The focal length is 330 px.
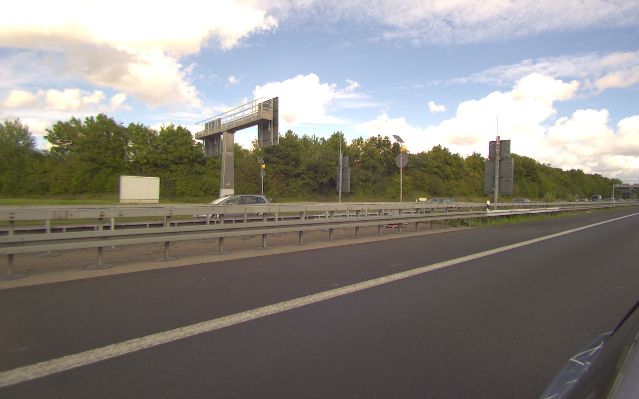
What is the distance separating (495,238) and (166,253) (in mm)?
10667

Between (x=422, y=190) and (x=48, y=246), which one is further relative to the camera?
(x=422, y=190)

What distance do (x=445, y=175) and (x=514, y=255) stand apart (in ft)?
229

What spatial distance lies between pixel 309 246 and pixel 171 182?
135 ft

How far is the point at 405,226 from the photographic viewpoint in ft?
54.0

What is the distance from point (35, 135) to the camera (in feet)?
137

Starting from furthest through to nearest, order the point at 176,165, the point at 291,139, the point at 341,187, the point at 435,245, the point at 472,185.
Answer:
the point at 472,185 → the point at 291,139 → the point at 176,165 → the point at 341,187 → the point at 435,245

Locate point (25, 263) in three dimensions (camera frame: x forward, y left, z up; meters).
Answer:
(7.05, 6.17, -1.39)

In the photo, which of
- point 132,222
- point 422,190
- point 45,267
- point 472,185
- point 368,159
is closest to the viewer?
point 45,267

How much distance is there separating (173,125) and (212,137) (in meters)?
18.9

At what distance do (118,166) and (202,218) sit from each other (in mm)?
40418

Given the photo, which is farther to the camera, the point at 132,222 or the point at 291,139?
the point at 291,139

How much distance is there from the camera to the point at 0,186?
4020cm

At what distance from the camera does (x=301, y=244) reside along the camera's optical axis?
10111 mm

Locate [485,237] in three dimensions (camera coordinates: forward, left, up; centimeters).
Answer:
(1217, -626, -148)

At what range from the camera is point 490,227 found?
53.0 feet

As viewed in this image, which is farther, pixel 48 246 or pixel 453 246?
pixel 453 246

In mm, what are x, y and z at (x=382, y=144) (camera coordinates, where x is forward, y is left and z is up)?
(65200, -13303, 9760)

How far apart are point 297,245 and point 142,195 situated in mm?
19134

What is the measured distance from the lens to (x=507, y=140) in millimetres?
23461

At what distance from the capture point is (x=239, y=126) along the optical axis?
91.4 ft

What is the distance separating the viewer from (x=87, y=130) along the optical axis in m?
43.5

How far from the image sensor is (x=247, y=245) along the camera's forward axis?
386 inches
